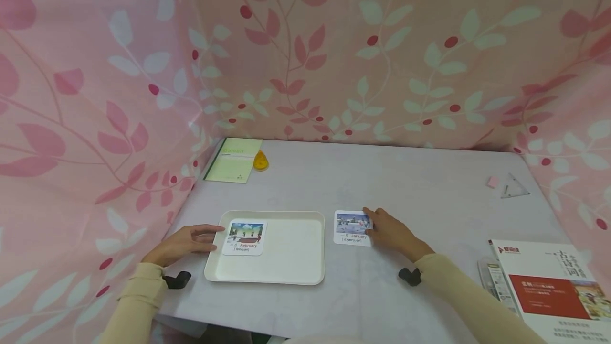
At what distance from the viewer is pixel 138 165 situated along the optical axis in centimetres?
44.7

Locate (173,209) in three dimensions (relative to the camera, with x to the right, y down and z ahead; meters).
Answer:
(-0.361, 0.110, 0.598)

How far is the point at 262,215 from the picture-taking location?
61.5 cm

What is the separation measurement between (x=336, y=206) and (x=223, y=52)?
522 mm

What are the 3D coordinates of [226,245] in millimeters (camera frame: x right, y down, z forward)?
(-209, 208, 572)

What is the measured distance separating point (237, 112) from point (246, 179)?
0.800 feet

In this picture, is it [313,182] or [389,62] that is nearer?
[389,62]

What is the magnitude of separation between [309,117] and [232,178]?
32.2 centimetres

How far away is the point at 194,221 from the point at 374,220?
0.48 m

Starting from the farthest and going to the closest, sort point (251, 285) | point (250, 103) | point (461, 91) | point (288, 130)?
point (288, 130) → point (250, 103) → point (461, 91) → point (251, 285)

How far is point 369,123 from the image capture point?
695 millimetres

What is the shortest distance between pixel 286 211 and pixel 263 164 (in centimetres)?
20.3

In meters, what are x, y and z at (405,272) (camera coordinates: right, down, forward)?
(0.206, 0.233, 0.467)

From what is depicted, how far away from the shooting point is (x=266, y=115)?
2.334 feet

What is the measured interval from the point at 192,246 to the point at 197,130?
1.045 ft

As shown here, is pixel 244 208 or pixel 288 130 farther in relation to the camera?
pixel 288 130

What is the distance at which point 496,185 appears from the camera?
62.3cm

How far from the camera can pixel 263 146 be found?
0.78m

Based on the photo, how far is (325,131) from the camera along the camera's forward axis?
75.0 centimetres

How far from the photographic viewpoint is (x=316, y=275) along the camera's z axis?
1.648 feet

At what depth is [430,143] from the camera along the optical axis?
0.72 meters

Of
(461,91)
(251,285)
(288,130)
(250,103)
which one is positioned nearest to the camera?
(251,285)
